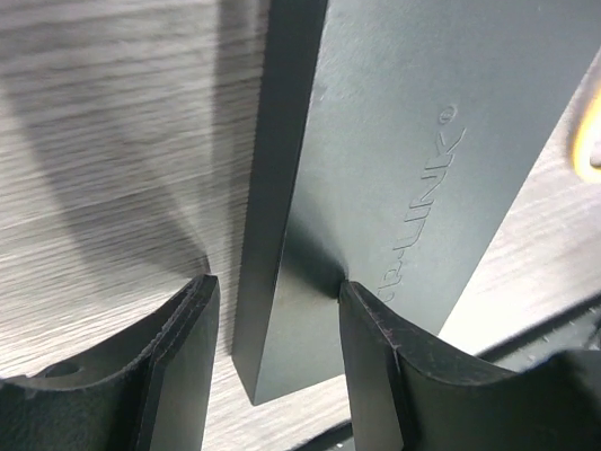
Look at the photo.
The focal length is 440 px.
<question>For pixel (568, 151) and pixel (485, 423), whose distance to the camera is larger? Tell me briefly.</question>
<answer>Pixel (568, 151), by depth.</answer>
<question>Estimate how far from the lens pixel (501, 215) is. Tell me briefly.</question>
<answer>About 172 mm from the camera.</answer>
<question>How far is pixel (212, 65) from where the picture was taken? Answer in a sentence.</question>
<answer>That's 108 mm.</answer>
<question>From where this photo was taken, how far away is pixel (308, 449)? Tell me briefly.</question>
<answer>323 mm or so.</answer>
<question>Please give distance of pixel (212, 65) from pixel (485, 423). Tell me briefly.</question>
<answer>Straight line: 95 mm.</answer>
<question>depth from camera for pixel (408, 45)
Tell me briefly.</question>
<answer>Roughly 102 mm.</answer>
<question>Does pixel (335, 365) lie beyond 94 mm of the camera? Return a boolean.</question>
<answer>True</answer>
